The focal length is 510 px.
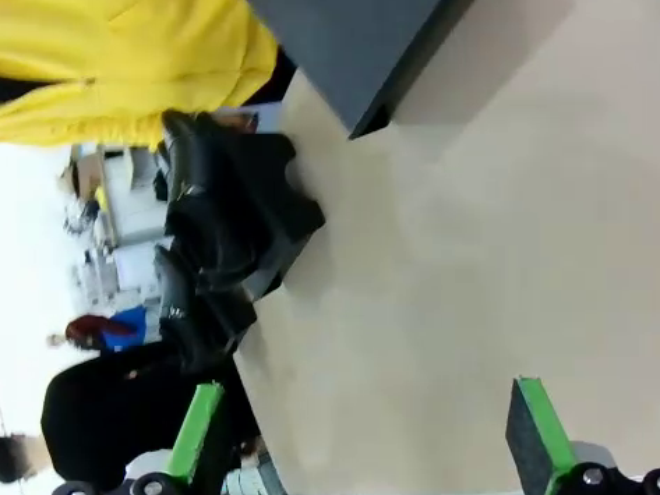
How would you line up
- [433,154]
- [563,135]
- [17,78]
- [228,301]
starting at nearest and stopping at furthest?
[563,135]
[433,154]
[17,78]
[228,301]

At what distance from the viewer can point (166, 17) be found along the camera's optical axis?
66.2cm

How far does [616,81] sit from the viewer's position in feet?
0.967

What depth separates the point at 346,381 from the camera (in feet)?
2.400

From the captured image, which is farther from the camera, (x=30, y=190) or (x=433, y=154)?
(x=30, y=190)

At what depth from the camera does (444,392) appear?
1.745 ft

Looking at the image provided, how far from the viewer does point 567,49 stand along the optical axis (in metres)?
0.322

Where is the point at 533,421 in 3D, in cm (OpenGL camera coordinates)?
(5.1, -4.4, -11.4)

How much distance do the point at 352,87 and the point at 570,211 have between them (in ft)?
0.740

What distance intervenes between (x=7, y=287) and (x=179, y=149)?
15.834 feet

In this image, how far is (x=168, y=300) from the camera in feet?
3.405

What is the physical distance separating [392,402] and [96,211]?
4091 mm

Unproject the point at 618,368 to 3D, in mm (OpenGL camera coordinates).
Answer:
(220, -92, -335)

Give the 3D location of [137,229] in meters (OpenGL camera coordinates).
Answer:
(-1.609, 0.154, -4.029)

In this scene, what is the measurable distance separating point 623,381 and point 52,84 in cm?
79.5

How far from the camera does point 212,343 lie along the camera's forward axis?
40.60 inches

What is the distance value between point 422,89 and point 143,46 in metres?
0.442

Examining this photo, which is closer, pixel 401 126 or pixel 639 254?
pixel 639 254

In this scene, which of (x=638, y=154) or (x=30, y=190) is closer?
(x=638, y=154)

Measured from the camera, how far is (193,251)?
72.0 centimetres

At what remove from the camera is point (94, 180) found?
158.37 inches

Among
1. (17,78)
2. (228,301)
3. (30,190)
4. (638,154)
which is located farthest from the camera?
(30,190)

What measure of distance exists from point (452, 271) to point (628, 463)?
0.246 meters
